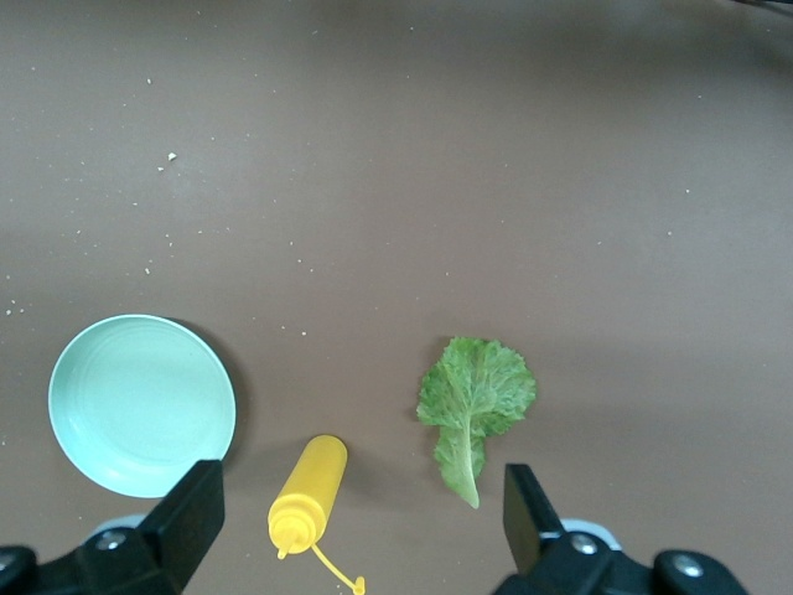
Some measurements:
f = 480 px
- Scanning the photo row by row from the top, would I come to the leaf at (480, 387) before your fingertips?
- Yes.
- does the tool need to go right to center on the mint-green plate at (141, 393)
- no
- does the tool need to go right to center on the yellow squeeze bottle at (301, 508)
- no
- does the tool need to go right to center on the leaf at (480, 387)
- yes
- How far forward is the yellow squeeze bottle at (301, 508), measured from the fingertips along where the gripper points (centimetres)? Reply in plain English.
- Along the tool axis, the yellow squeeze bottle at (301, 508) sits beyond the tool tip by 19.9 cm.
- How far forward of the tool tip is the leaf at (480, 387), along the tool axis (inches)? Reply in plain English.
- The fingertips would draw even with the leaf at (480, 387) after a forward move of 12.7 in.
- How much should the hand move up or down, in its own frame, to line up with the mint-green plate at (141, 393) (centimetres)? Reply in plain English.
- The TCP, moving up or down in gripper coordinates to center on the mint-green plate at (141, 393), needs to go 8.3 cm down.
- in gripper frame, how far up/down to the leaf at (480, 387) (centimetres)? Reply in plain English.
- The up/down move of the end effector in its own frame that lines it up with the leaf at (480, 387) is 6.8 cm down.
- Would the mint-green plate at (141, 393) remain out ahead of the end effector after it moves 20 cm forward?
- yes
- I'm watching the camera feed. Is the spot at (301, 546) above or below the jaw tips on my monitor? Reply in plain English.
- In the shot, the spot at (301, 546) is below the jaw tips.
